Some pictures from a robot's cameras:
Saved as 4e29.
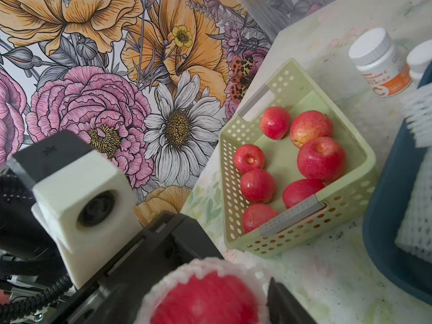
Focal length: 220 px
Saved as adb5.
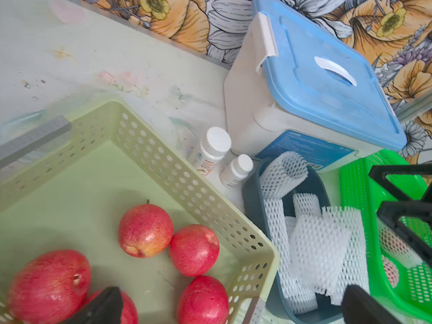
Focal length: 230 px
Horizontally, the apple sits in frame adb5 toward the left.
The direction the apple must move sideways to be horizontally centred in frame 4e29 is left.
